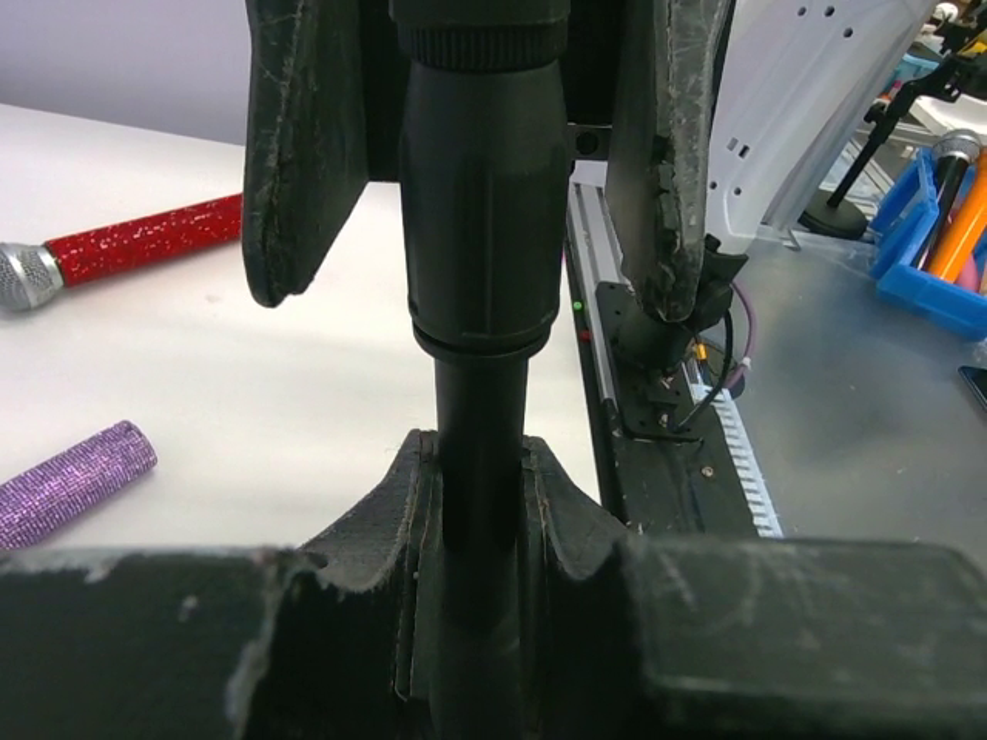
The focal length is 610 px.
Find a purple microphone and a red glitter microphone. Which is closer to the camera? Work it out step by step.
Purple microphone: pixel (47, 497), depth ≈ 34.4 cm
Red glitter microphone: pixel (36, 270), depth ≈ 44.8 cm
Compare the depths: 34.4 < 44.8
Closer: purple microphone
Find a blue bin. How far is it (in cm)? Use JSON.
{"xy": [906, 235], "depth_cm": 70.5}
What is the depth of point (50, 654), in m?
0.031
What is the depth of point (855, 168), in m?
0.818
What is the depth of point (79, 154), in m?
0.616
